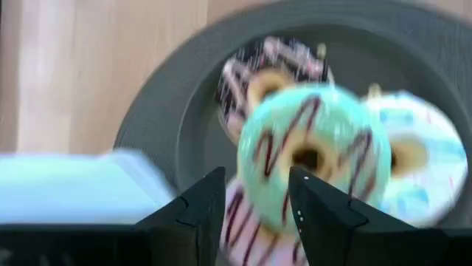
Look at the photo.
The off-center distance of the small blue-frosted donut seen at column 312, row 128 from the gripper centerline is 2.8cm to the right.
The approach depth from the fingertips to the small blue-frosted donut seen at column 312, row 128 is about 2.0cm.
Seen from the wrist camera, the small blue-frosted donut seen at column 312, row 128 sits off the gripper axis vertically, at 1.7cm up.
